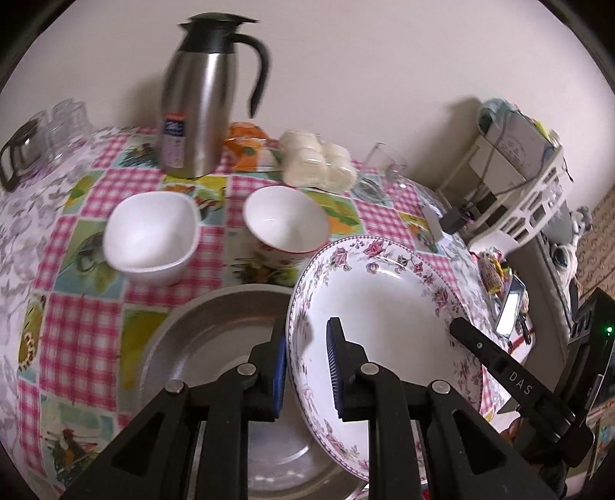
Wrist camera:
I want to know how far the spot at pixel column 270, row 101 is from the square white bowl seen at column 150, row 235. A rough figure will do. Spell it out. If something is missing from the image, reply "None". forty centimetres
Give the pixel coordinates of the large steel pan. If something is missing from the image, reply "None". column 215, row 346
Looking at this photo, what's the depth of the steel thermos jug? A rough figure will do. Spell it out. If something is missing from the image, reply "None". twenty-five centimetres
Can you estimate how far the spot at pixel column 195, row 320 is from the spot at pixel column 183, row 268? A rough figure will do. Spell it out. six centimetres
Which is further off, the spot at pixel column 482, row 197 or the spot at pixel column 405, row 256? the spot at pixel column 482, row 197
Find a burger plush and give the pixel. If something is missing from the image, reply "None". None
